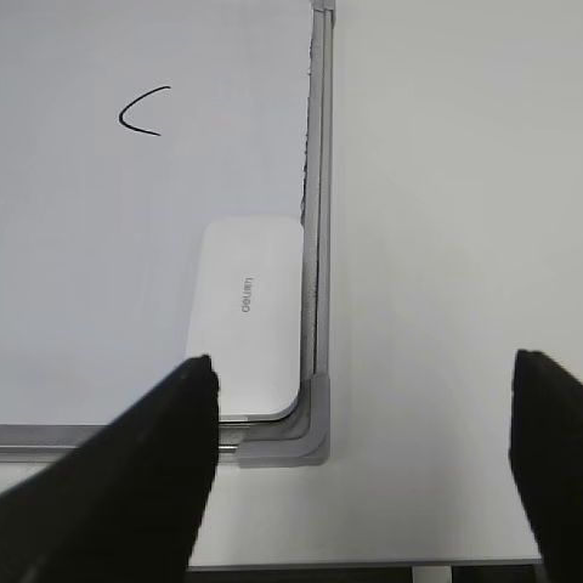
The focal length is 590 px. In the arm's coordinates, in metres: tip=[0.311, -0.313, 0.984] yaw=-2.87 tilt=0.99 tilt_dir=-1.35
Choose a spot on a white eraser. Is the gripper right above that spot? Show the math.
White eraser: at (247, 315)
Going straight down, the gripper lands at: (327, 545)
Error right in the picture ≈ -0.049 m
Error up in the picture ≈ 0.121 m
Picture right, in the arm's axes = (cos(yaw), sin(yaw)) = (cos(-2.87), sin(-2.87)) = (-0.963, -0.268)
Picture up, in the arm's axes = (-sin(yaw), cos(yaw)) = (0.268, -0.963)
Move = error right · picture right + error up · picture up = -0.049 · (-0.963, -0.268) + 0.121 · (0.268, -0.963) = (0.080, -0.103) m
New position = tip + move = (0.311, -0.313) + (0.080, -0.103) = (0.391, -0.416) m
Distance to move = √(0.080² + (-0.103)²) = 0.130 m
Lined up (within 0.02 m)? 0.130 ≥ 0.02, so no
